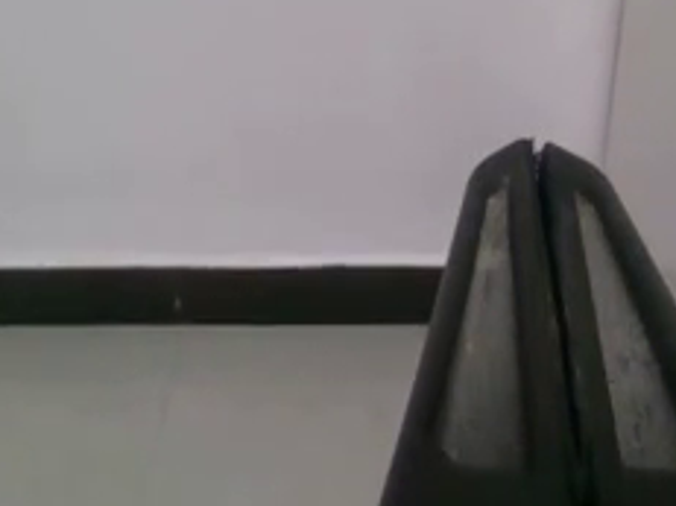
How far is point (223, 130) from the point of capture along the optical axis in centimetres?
68.1

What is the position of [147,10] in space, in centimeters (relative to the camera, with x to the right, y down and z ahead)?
(-12.1, -15.8, 62.7)

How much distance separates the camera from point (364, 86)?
25.65 inches

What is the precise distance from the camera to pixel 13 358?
0.790m

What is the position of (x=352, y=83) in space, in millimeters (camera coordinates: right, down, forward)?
(11, -117, 650)

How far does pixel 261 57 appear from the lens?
643 millimetres

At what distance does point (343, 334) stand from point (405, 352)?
0.054 m

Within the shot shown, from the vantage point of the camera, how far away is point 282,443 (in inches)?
28.35

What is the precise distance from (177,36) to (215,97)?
0.163ft

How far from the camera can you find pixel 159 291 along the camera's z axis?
762 millimetres

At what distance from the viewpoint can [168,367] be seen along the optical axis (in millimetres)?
774

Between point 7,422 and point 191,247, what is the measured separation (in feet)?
0.621

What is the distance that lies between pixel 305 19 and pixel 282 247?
190mm

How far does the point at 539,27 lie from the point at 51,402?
46.0 cm

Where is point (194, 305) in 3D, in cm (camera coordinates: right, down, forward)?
(-11.0, 4.0, 76.6)

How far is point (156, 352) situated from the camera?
784mm

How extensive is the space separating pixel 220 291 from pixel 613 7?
1.198 ft

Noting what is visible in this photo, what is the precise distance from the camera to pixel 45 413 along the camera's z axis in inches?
29.70
